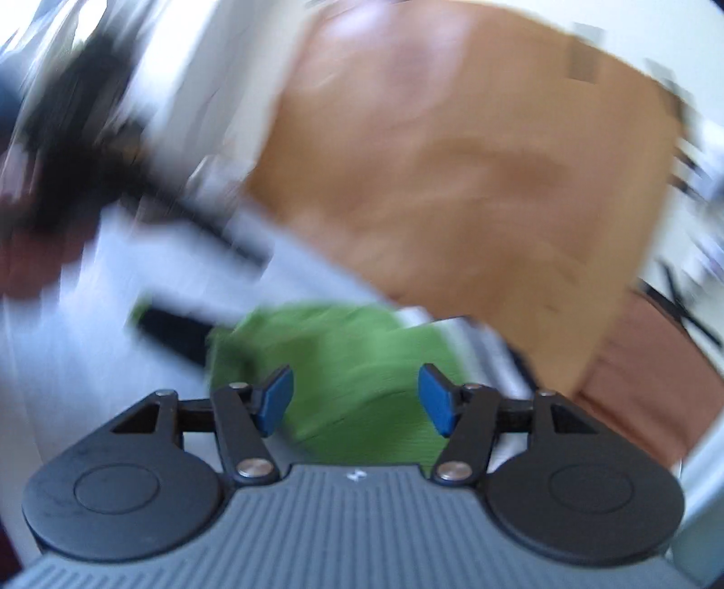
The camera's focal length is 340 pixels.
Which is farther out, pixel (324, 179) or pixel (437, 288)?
pixel (324, 179)
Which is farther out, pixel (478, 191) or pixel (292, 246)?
pixel (292, 246)
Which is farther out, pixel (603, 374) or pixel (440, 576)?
pixel (603, 374)
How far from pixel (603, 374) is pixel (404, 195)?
422 mm
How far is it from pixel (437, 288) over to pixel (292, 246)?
301 mm
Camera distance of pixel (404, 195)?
532 mm
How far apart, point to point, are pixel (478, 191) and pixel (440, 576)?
510 mm
